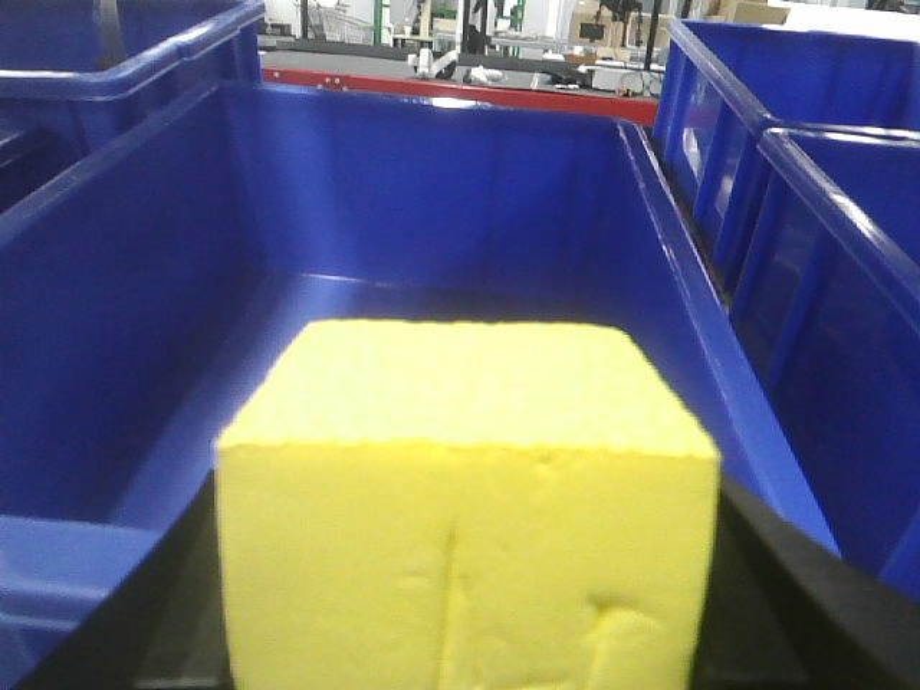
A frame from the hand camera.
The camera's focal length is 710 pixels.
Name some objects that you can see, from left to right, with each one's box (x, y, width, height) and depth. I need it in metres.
blue plastic bin: [0, 83, 835, 470]; 0.491 m
blue plastic bin: [0, 0, 263, 211]; 0.488 m
blue plastic bin: [654, 22, 266, 271]; 0.703 m
blue plastic bin: [732, 131, 188, 468]; 0.473 m

